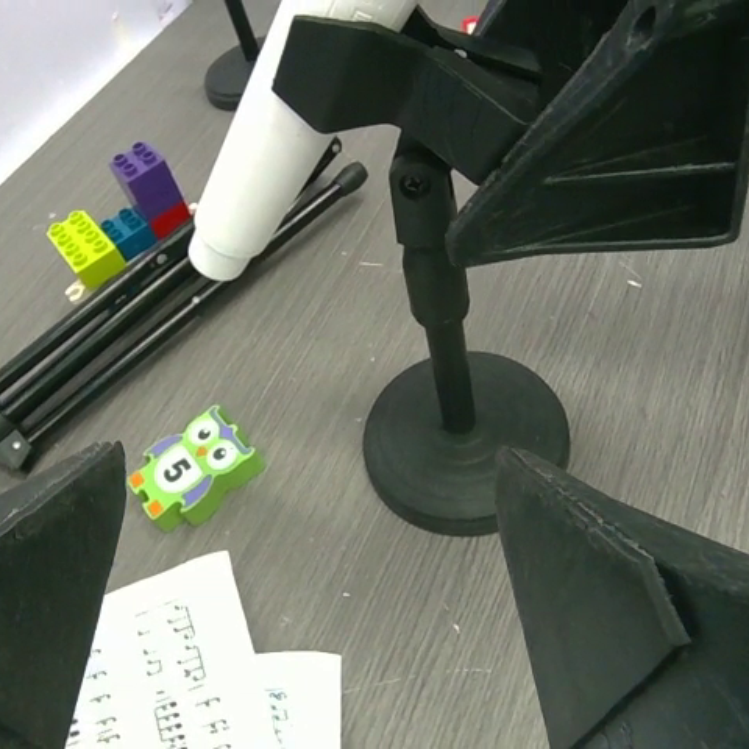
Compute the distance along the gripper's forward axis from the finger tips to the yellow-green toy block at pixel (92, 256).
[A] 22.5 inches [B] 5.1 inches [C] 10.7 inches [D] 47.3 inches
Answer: C
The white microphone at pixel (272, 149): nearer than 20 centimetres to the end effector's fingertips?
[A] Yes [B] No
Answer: A
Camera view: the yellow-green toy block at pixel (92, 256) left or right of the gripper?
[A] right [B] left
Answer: B
